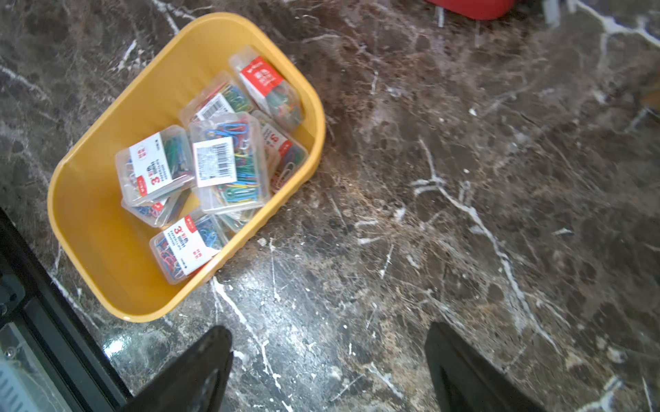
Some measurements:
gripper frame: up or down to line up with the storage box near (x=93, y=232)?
Down.
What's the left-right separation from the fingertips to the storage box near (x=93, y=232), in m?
Left: 0.226 m.
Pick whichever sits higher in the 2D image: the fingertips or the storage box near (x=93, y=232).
The storage box near (x=93, y=232).
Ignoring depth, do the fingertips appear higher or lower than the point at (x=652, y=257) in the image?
Lower.
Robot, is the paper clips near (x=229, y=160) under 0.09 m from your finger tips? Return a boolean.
False
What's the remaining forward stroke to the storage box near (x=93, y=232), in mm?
121 mm.
